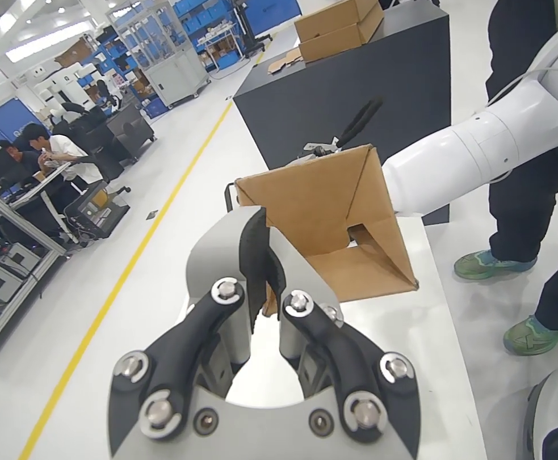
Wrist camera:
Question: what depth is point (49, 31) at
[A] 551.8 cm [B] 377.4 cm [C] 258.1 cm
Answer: A

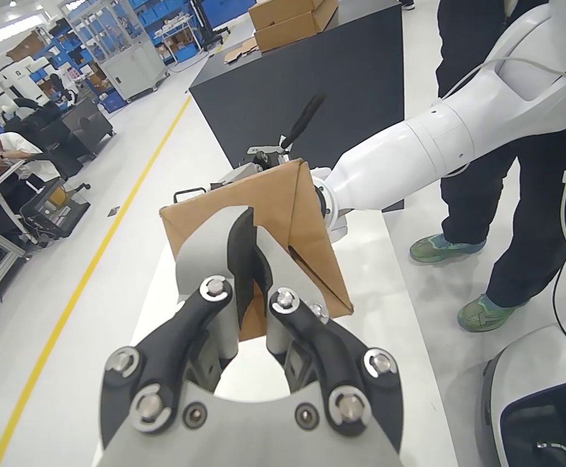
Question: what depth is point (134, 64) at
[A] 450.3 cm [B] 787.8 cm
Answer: A

